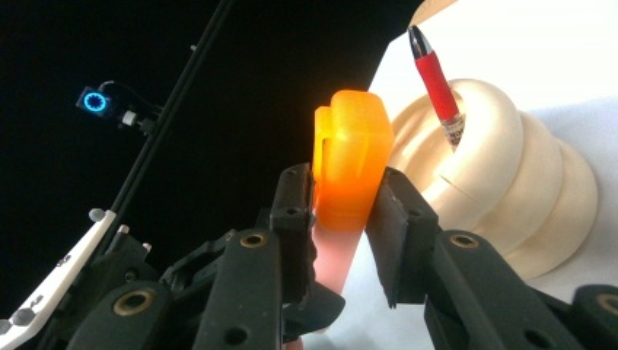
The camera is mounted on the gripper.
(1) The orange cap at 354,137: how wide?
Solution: 21mm
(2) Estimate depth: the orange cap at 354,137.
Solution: 82mm
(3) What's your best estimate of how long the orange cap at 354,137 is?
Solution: 44mm
